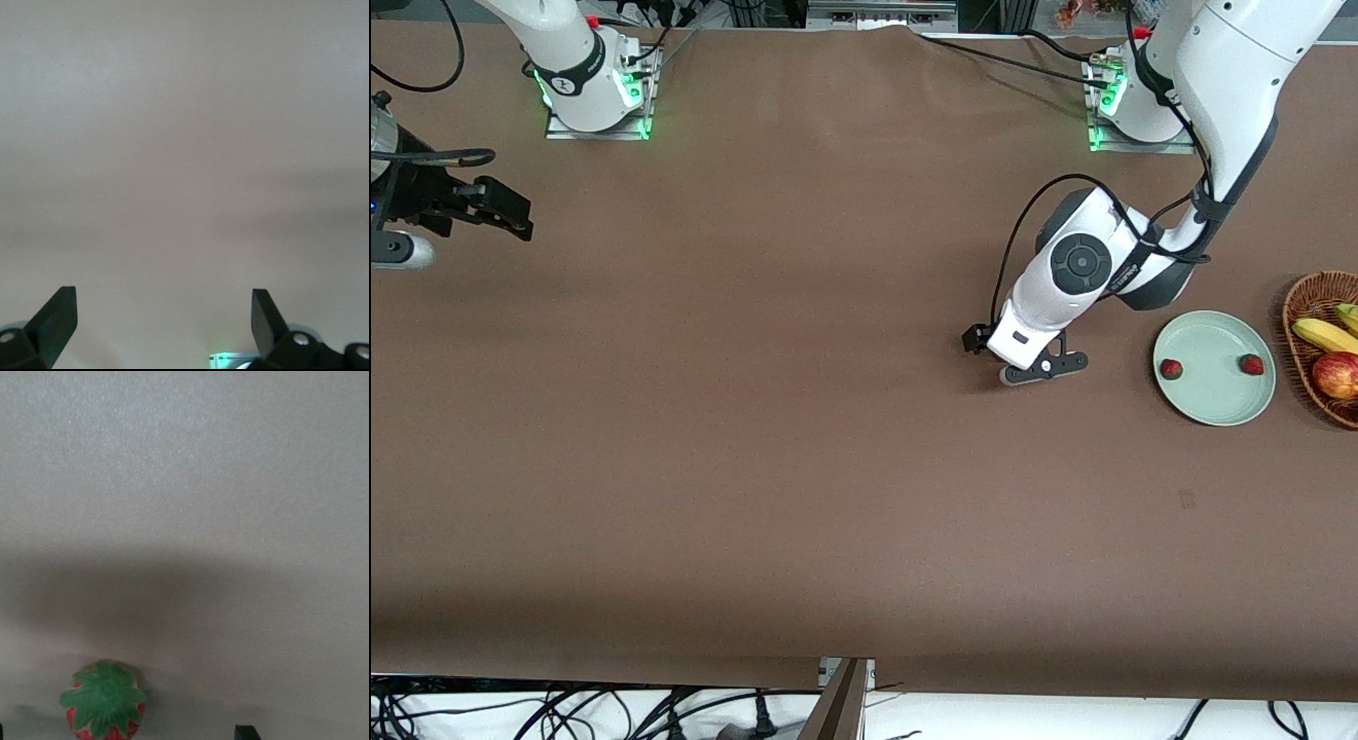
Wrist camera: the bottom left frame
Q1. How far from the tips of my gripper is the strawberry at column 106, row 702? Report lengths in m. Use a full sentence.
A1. From the fingertips, the distance to the strawberry at column 106, row 702 comes to 0.029 m.

